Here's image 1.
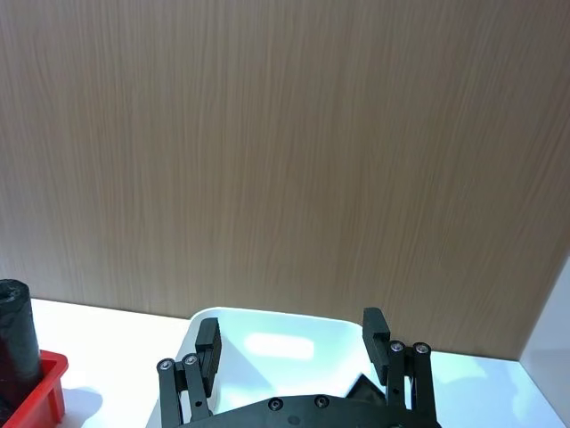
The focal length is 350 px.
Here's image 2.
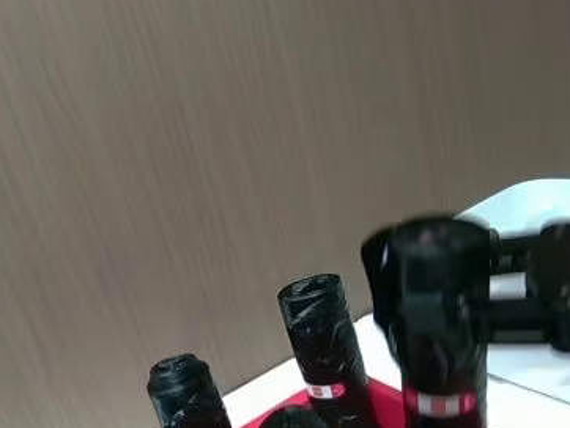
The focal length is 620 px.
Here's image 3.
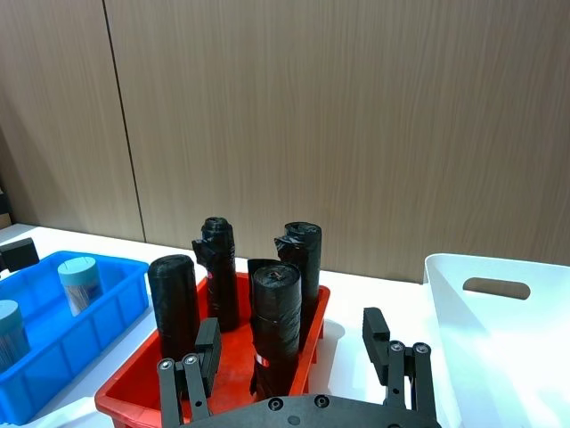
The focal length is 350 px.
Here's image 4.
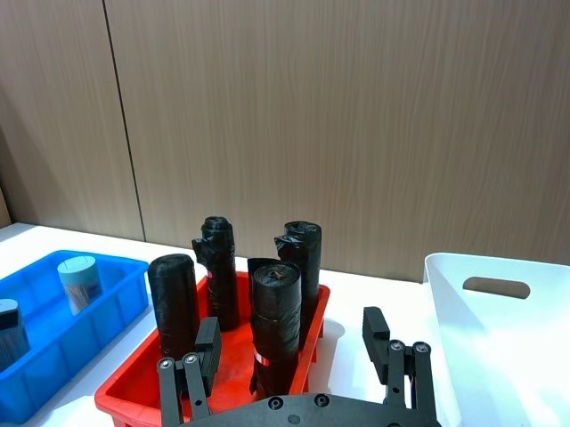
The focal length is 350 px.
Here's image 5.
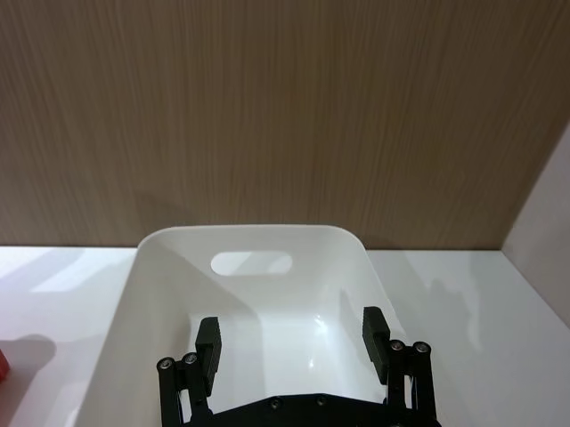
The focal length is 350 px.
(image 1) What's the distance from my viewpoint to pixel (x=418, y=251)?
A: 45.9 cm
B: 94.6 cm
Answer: A
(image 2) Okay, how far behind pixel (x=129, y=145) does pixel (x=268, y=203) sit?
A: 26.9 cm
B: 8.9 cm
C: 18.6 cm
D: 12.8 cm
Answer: B
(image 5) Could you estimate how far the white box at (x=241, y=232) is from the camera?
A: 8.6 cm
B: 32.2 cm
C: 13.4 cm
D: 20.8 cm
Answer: B
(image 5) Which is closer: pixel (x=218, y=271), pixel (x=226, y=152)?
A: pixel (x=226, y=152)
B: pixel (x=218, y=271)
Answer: B
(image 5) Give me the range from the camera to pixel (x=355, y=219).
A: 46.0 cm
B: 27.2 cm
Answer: A
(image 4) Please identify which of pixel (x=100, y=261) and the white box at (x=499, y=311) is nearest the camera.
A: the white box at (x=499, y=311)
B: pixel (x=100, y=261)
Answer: A
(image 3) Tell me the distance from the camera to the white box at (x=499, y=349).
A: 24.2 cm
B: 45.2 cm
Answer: B
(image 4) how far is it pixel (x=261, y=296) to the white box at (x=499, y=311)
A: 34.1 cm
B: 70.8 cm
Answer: A
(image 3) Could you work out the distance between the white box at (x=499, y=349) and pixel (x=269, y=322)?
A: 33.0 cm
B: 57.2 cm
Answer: A
